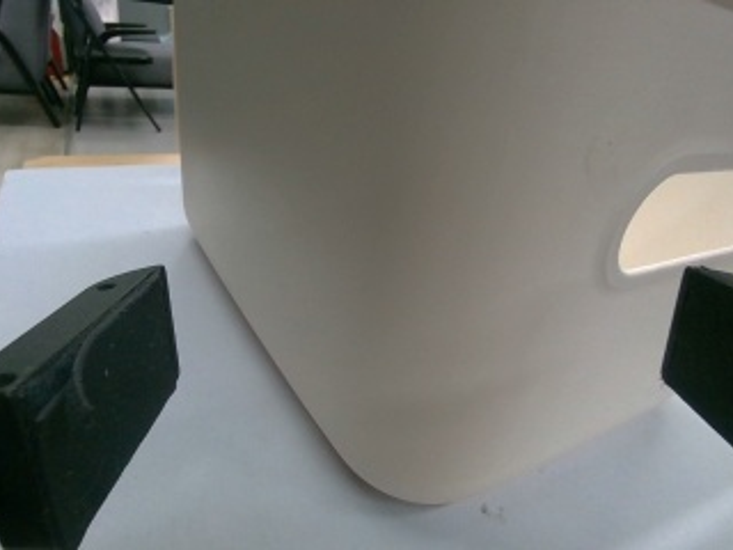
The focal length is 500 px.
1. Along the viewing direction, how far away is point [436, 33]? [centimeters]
9.3
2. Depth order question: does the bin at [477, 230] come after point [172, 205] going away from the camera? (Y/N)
N
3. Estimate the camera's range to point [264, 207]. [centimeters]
18.1
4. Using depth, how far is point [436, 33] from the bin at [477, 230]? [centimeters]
4.1
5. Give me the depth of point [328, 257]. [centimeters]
14.4
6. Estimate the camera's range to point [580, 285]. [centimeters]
13.3
